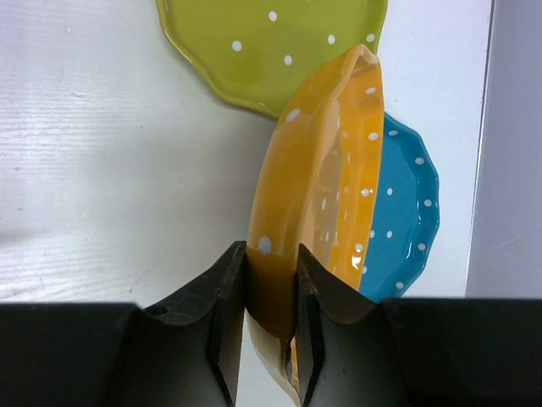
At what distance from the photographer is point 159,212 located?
0.813 ft

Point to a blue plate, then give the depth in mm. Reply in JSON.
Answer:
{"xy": [402, 211], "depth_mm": 336}

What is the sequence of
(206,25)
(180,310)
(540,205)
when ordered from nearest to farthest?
(180,310) < (206,25) < (540,205)

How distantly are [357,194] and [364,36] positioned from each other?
0.485ft

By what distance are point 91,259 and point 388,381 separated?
0.240m

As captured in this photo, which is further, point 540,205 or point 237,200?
point 540,205

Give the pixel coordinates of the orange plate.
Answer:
(326, 170)

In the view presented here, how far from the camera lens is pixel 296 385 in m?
0.122

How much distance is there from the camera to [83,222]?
0.745 ft

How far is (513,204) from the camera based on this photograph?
420mm

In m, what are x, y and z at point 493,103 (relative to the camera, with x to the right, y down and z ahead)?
(0.288, -0.126, 0.421)

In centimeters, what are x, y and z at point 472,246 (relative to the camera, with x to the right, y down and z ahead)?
(28.0, 6.0, 45.2)

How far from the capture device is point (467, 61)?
1.190 ft

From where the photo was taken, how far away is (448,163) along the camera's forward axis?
370mm

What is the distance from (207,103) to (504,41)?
15.18 inches

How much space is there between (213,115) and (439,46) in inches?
9.97

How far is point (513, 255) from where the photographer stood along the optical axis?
1.391ft

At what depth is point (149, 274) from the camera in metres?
0.251

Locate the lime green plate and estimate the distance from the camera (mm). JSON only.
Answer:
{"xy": [271, 42], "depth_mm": 256}

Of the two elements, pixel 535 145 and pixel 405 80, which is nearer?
pixel 405 80
